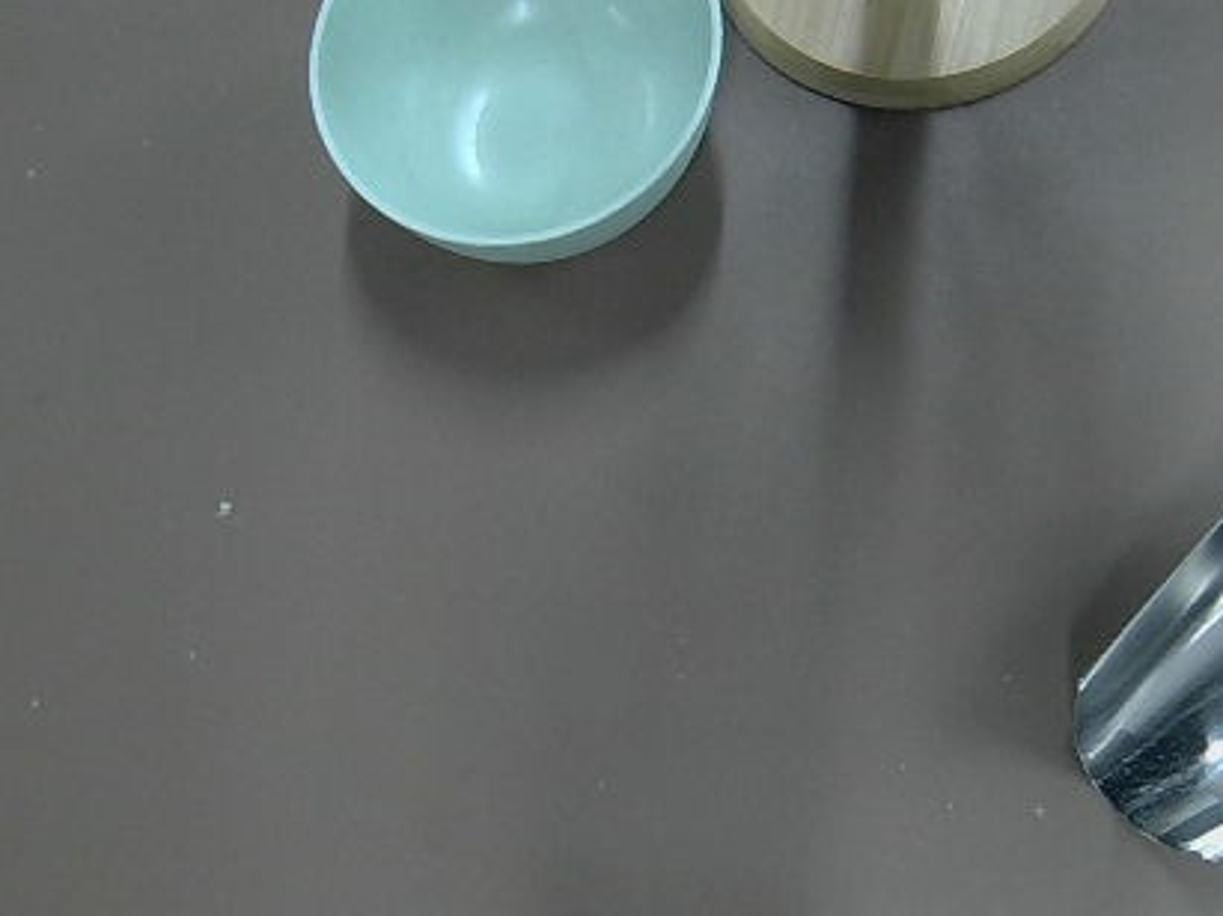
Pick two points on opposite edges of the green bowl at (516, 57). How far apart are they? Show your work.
True size ≈ 13.2 cm
Opposite edges: (310, 77), (715, 77)
Size in the image = 715 − 310 = 405 px
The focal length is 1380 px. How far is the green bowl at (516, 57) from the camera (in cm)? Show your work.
Depth = focal length × true size / size in the image = 1380 × 13.2 / 405 = 45.0 cm
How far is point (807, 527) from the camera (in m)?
0.459
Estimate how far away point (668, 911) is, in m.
0.444
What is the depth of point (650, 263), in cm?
48.2
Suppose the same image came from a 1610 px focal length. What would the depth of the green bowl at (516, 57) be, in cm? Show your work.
Depth = focal length × true size / size in the image = 1610 × 13.2 / 405 = 52.5 cm
